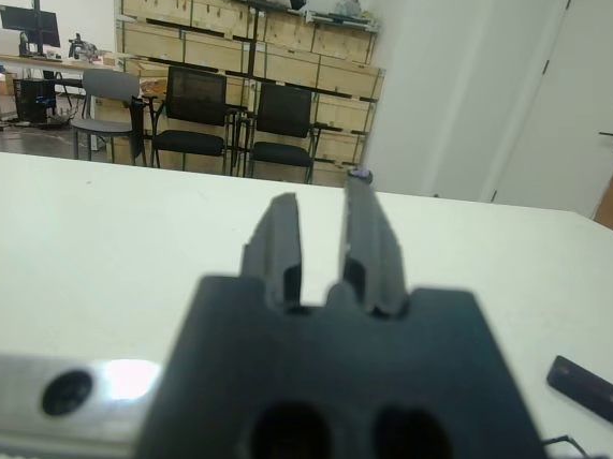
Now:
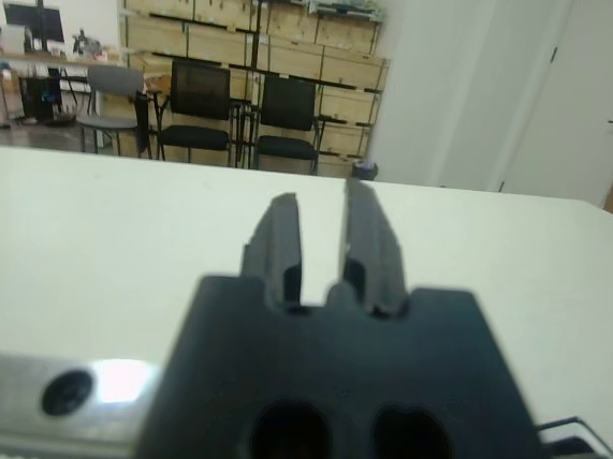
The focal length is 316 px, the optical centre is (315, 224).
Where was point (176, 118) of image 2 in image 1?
[171, 123]
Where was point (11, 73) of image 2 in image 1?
[5, 75]
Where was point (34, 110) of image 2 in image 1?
[28, 113]
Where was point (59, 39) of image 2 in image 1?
[55, 42]
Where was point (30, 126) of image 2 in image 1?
[23, 128]
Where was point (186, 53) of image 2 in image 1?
[182, 59]
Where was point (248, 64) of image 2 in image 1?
[245, 71]
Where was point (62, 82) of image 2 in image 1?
[57, 85]
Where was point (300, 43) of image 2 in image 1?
[296, 51]
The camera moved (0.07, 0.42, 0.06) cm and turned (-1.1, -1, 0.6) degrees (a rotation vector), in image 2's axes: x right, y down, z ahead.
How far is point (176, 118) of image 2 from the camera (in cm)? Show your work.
In image 1: (171, 123)
Lens distortion: small
Corrected for the turn = (171, 123) rotated by (1.1, 1, -0.6) degrees = (176, 119)
Shift in y = 119 - 118 = 1 px, too small to triangulate
Depth by eye ~ 231.9 cm
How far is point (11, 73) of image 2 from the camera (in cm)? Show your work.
In image 1: (5, 75)
Lens distortion: too large to triangulate
Depth by eye ~ 244.7 cm
